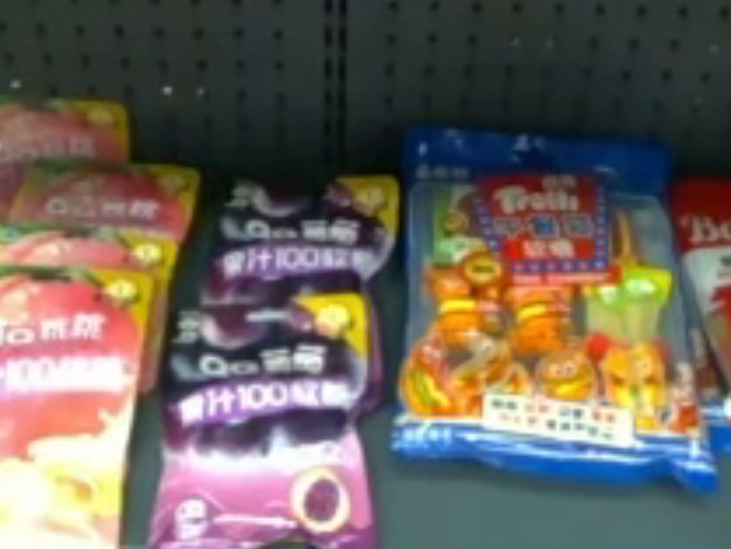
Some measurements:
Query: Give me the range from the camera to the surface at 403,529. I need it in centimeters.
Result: 56.8 centimeters.
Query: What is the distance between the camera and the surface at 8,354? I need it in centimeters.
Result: 59.1 centimeters.
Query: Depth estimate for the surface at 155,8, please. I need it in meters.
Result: 0.648 meters.
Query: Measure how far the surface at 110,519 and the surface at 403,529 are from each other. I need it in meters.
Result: 0.144 meters.
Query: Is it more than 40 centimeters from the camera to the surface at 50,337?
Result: Yes.
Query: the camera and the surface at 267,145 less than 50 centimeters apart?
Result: No.
